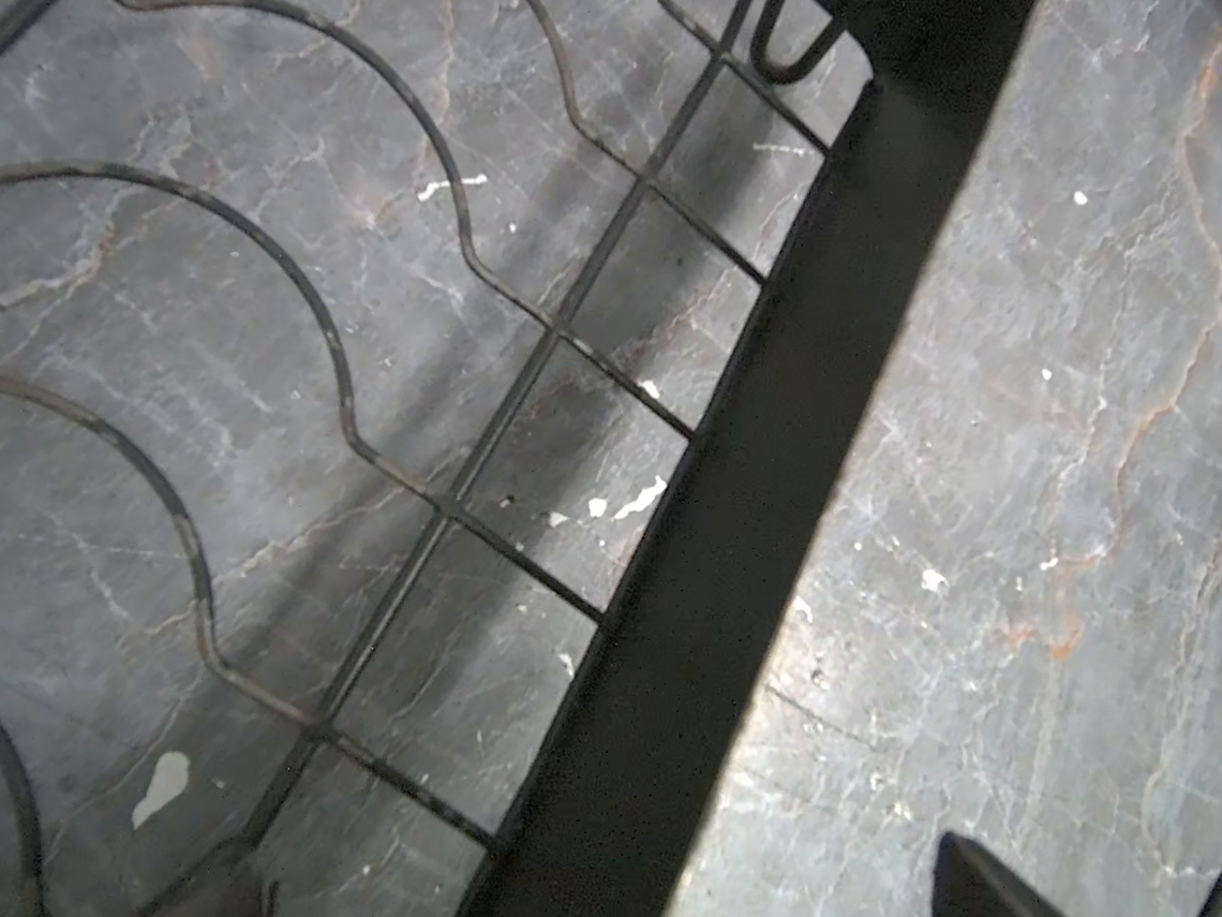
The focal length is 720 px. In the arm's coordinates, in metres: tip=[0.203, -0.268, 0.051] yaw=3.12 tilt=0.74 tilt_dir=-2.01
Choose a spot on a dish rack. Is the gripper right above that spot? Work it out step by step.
Dish rack: pixel (153, 397)
Going straight down, the gripper lands at: (521, 783)
Gap right in the picture ≈ -0.067 m
Gap up in the picture ≈ 0.064 m
Picture right, in the arm's axes = (cos(yaw), sin(yaw)) = (cos(3.12), sin(3.12)) = (-1.000, 0.022)
Picture up, in the arm's axes = (-sin(yaw), cos(yaw)) = (-0.022, -1.000)
Move = gap right × picture right + gap up × picture up = -0.067 × (-1.000, 0.022) + 0.064 × (-0.022, -1.000) = (0.066, -0.065) m
Target = tip + move = (0.203, -0.268) + (0.066, -0.065) = (0.269, -0.333) m
Distance to move = √(0.066² + (-0.065)²) = 0.093 m
Lined up (within 0.02 m)? 0.093 ≥ 0.02, so no
